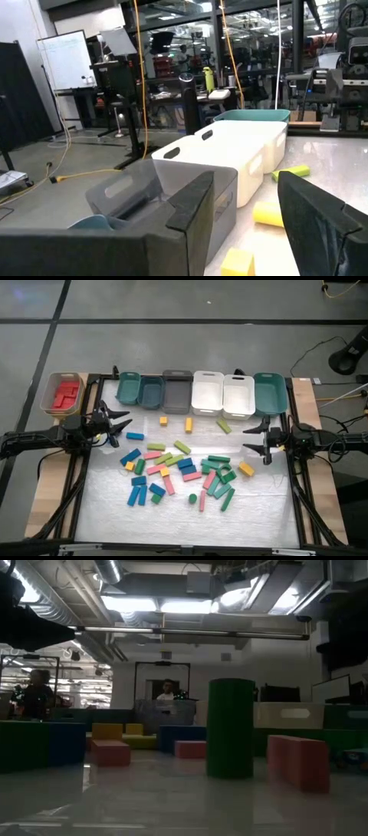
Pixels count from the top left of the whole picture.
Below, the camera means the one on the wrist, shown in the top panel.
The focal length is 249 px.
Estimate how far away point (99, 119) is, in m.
4.710
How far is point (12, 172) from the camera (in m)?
2.714
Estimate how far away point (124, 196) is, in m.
0.416
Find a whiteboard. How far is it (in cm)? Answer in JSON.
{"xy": [68, 59], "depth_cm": 395.1}
